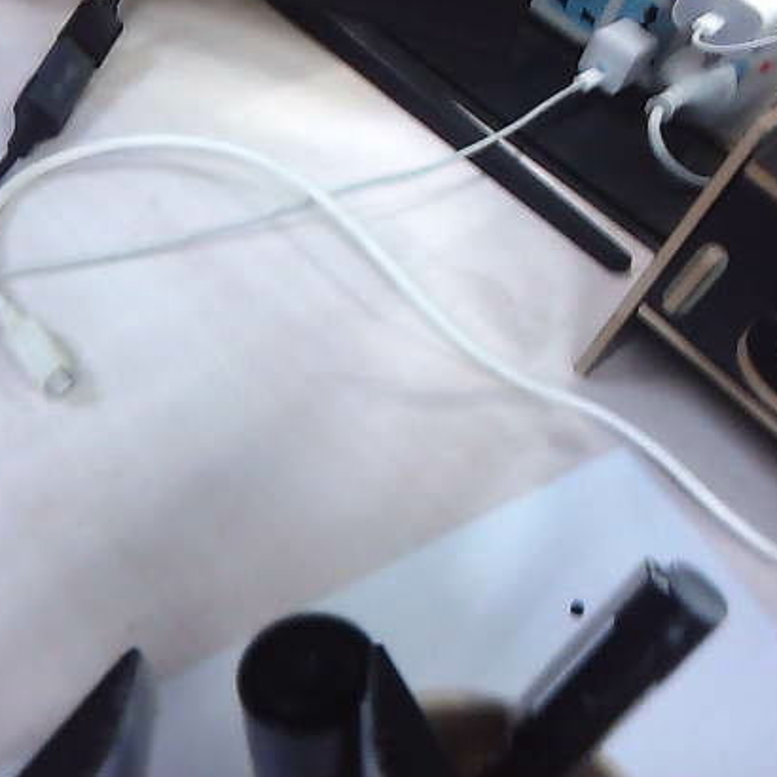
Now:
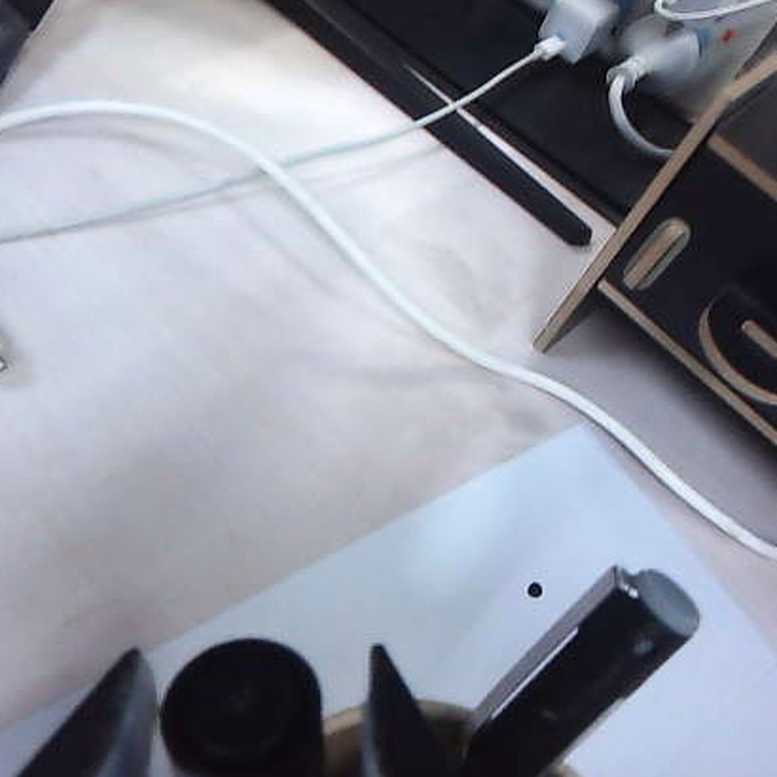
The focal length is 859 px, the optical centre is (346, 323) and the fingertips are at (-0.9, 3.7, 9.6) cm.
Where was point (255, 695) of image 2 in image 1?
[318, 661]
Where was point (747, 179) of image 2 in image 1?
out of view
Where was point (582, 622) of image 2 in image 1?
[618, 610]
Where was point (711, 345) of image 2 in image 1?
[750, 368]
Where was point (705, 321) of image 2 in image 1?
[744, 344]
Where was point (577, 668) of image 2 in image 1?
[613, 654]
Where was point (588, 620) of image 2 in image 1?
[624, 609]
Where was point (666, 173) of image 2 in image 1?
[702, 201]
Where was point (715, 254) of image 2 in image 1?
[753, 279]
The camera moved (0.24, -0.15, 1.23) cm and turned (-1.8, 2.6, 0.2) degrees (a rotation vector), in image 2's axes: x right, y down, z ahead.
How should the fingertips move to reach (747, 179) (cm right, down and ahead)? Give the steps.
In image 1: out of view, so can't triangulate
Estimated depth ≈ 24.3 cm
Right of the camera = (x − centre x) × depth / focal length = (747 − 346) × 24.3 / 859 = 11.3 cm
Down from the camera = (y − centre y) × depth / focal length = (179 − 323) × 24.3 / 859 = -4.1 cm
Offset = (right, down, depth) − fingertips = (11.3, -4.1, 24.3) − (-0.9, 3.7, 9.6) = (12.2, -7.8, 14.7) cm
Between the fingers? no
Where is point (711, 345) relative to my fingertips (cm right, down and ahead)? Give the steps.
In image 1: (750, 368)
Lens distortion: small
Corrected for the turn = (750, 368) rotated by (1.8, -2.6, -0.2) degrees = (703, 339)
Parallax in x = 703 − 711 = -8 px, too small to triangulate
Estimated depth ≈ 24.6 cm
Right of the camera = (x − centre x) × depth / focal length = (711 − 346) × 24.6 / 859 = 10.5 cm
Down from the camera = (y − centre y) × depth / focal length = (345 − 323) × 24.6 / 859 = 0.6 cm
Offset = (right, down, depth) − fingertips = (10.5, 0.6, 24.6) − (-0.9, 3.7, 9.6) = (11.4, -3.1, 15.0) cm
Between the fingers? no
